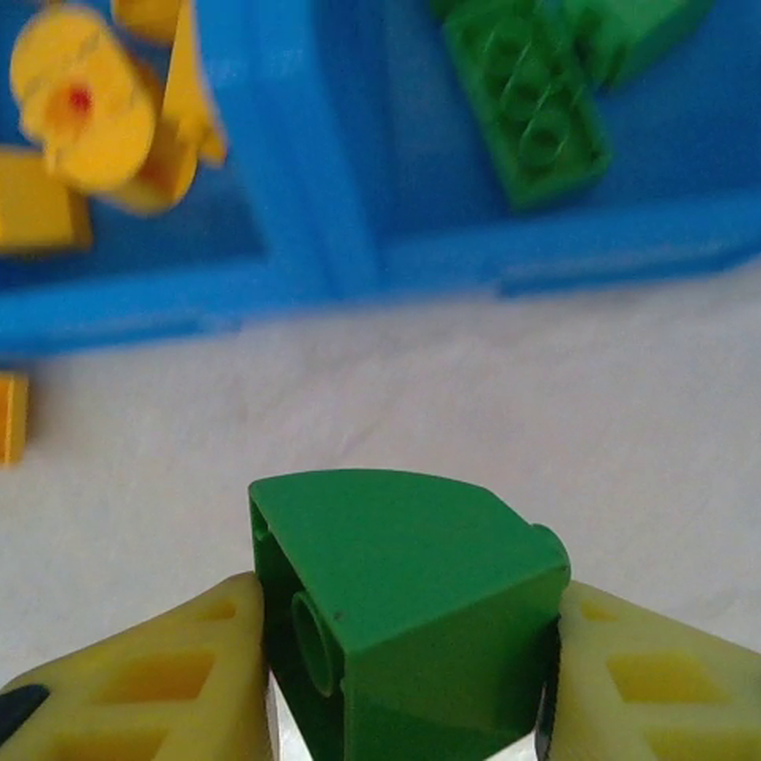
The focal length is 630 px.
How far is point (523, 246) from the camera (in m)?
0.16
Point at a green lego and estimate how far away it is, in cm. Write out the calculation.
Location: (511, 48)
Endpoints: (476, 115), (583, 73)
Size in pixels = sqrt((583 - 476)**2 + (115 - 73)**2) = 115 px
Actual size ~ 3.5 cm
Depth = focal length * actual size / size in pixels = 630 * 3.5 / 115 = 19.2 cm
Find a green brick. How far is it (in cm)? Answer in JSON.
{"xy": [623, 35], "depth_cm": 18.2}
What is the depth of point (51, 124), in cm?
20.4
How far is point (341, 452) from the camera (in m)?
0.23
